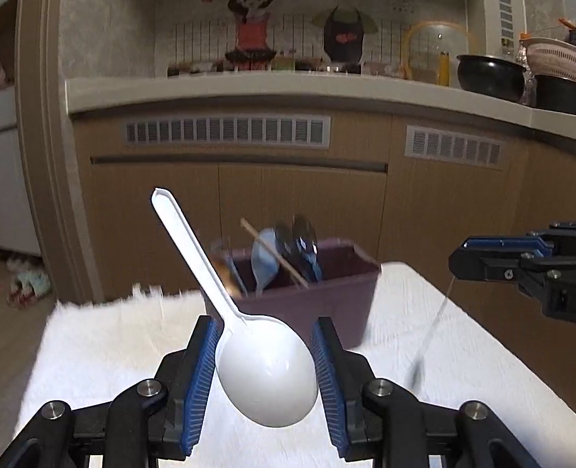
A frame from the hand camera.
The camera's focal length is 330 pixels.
Pixel column 368, row 167 is at a depth of 0.806 meters.
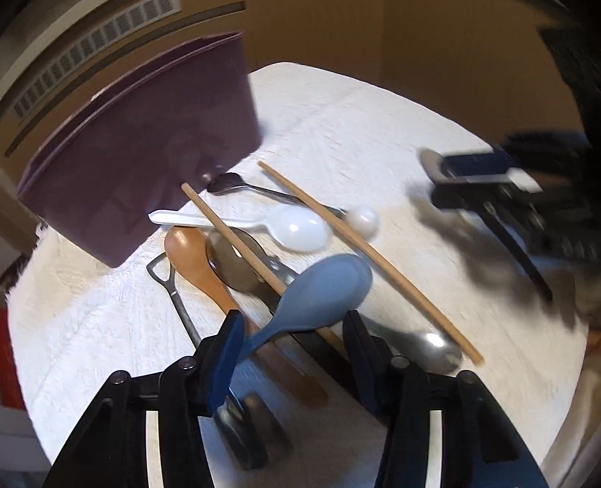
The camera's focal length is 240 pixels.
Pixel column 230, row 121 is at a depth of 0.184 meters.
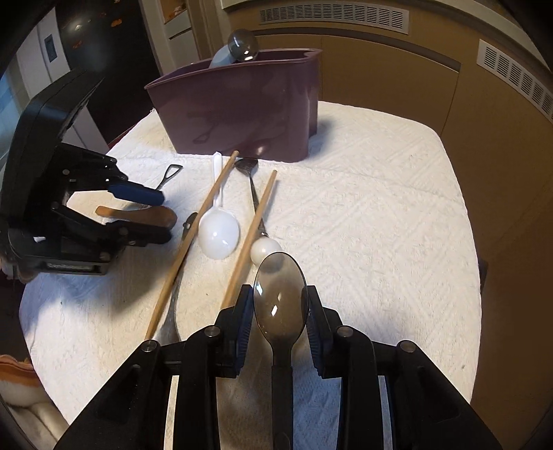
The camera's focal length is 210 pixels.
Pixel column 99, row 184 is at a depth of 0.137 meters.
